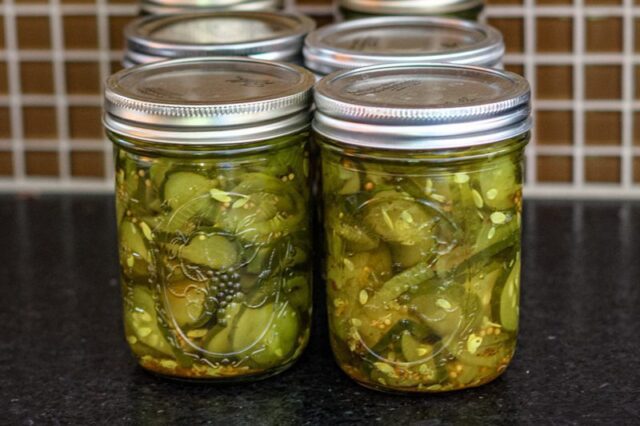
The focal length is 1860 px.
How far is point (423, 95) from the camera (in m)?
0.780
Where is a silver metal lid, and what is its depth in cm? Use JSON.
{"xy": [421, 106], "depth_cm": 75.1}
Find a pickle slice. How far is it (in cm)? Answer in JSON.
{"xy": [510, 299], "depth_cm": 78.9}
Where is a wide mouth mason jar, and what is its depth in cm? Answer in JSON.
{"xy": [421, 220], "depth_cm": 76.1}
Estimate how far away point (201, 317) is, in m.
0.794
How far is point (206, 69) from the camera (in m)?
0.841
